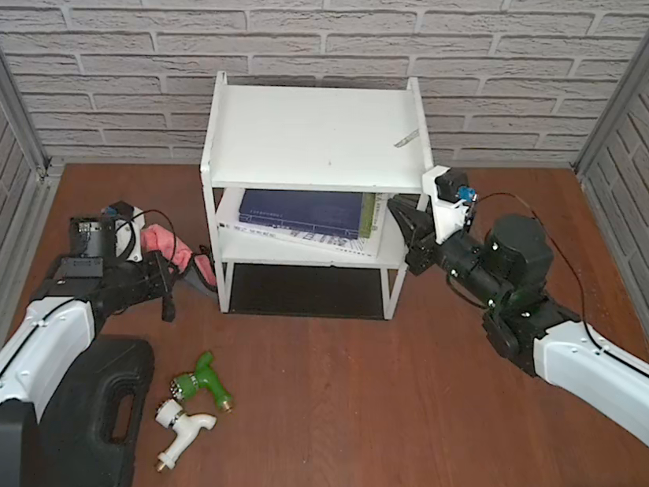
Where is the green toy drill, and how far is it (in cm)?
(184, 386), 88.3 cm
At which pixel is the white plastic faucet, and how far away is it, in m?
(184, 426), 0.860 m
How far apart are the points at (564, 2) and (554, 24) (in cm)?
4.0
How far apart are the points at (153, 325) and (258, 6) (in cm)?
58.0
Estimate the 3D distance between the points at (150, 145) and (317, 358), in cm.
58.7
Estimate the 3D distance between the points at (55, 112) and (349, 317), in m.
0.724
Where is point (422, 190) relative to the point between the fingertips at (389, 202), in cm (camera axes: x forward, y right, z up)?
-10.1, 2.2, 1.1
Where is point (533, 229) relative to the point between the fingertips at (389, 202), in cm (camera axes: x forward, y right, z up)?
-16.4, 13.0, -3.6
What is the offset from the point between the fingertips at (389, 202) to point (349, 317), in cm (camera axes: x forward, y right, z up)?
19.2, -3.4, -19.5
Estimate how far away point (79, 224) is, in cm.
69.5
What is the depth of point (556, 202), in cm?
118.6
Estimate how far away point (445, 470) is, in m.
0.842
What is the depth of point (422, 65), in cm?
108.1
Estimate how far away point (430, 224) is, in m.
0.705
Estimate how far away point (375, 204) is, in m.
0.905
